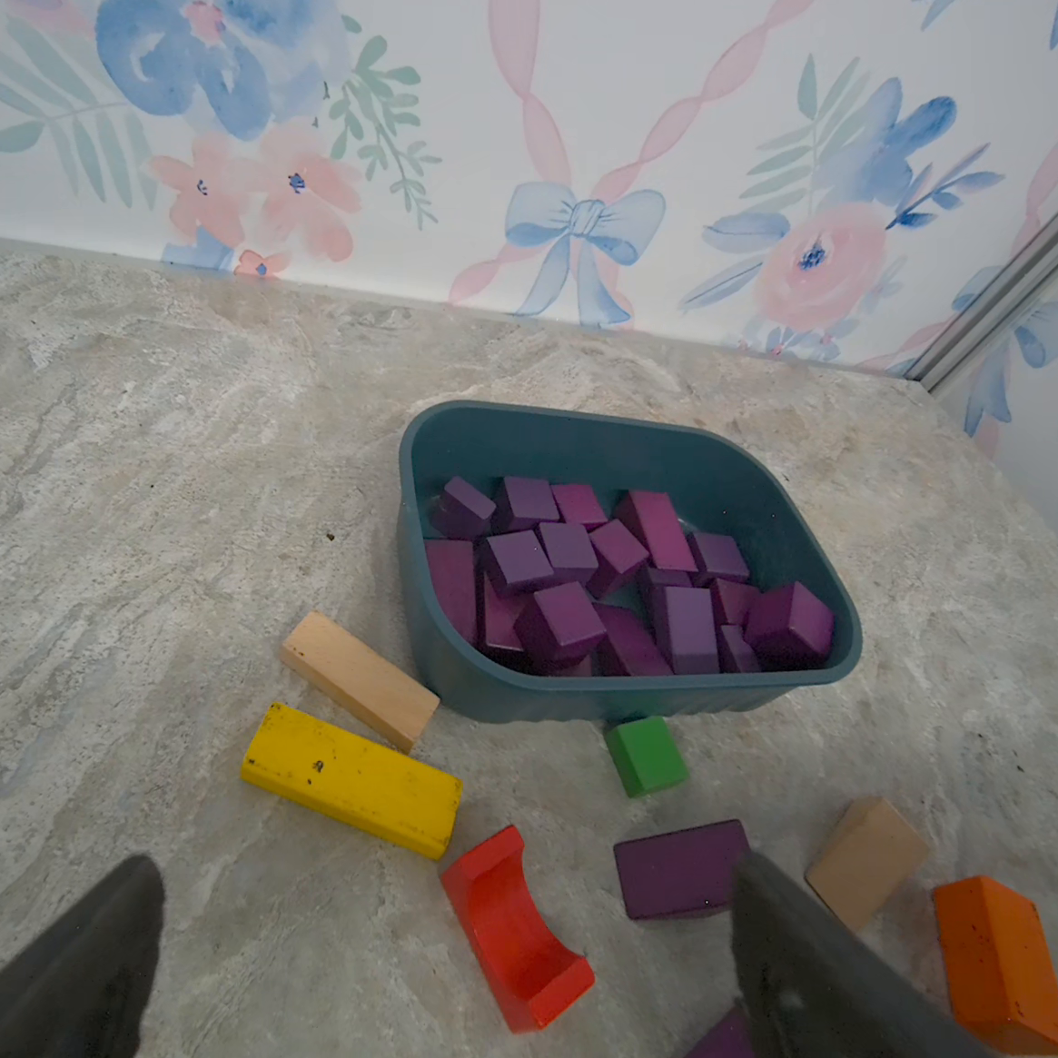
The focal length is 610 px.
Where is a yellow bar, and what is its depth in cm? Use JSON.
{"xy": [319, 765], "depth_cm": 25.2}
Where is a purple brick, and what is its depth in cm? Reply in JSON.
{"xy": [676, 871], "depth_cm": 26.0}
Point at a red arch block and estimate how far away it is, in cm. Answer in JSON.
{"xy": [537, 977], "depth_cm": 22.2}
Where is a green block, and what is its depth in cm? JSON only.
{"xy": [639, 742], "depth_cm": 30.2}
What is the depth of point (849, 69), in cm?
47.0
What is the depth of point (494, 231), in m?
0.506
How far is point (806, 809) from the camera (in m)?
0.322
